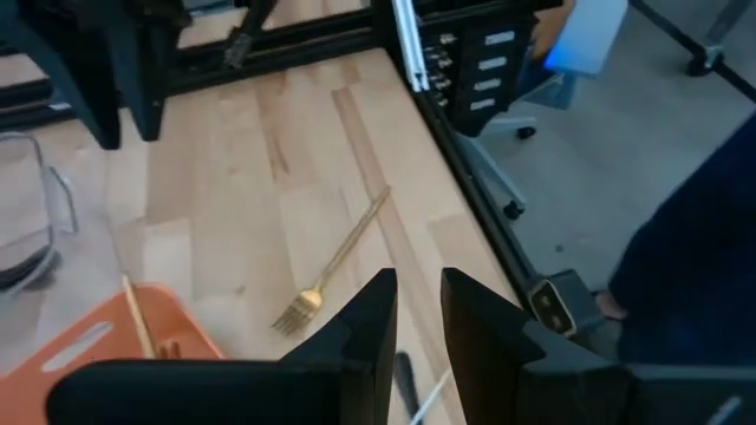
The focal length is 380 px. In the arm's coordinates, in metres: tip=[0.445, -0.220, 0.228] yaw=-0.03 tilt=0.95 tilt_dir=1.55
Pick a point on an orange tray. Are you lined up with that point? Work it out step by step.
Orange tray: at (27, 384)
Where the gripper would land if it went straight down: (402, 407)
Offset right in the image ≈ -0.253 m
Offset up in the image ≈ 0.007 m
Image right, in the arm's axes = (cos(yaw), sin(yaw)) = (cos(-0.03), sin(-0.03)) = (1.000, -0.030)
Image up, in the arm's axes = (-sin(yaw), cos(yaw)) = (0.030, 1.000)
Move = offset right × image right + offset up × image up = -0.253 × (1.000, -0.030) + 0.007 × (0.030, 1.000) = (-0.253, 0.015) m
Goal = tip + move = (0.445, -0.220) + (-0.253, 0.015) = (0.192, -0.205) m
Length of the move = √((-0.253)² + 0.015²) = 0.253 m
Lined up (within 0.02 m)? 0.253 ≥ 0.02, so no
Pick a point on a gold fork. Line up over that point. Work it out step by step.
Gold fork: at (300, 312)
Where the gripper would land if it went straight down: (402, 407)
Offset right in the image ≈ -0.088 m
Offset up in the image ≈ 0.077 m
Image right, in the arm's axes = (cos(yaw), sin(yaw)) = (cos(-0.03), sin(-0.03)) = (1.000, -0.030)
Image up, in the arm's axes = (-sin(yaw), cos(yaw)) = (0.030, 1.000)
Move = offset right × image right + offset up × image up = -0.088 × (1.000, -0.030) + 0.077 × (0.030, 1.000) = (-0.086, 0.080) m
Goal = tip + move = (0.445, -0.220) + (-0.086, 0.080) = (0.359, -0.140) m
Length of the move = √((-0.086)² + 0.080²) = 0.117 m
Already lined up (within 0.02 m)? 0.117 ≥ 0.02, so no
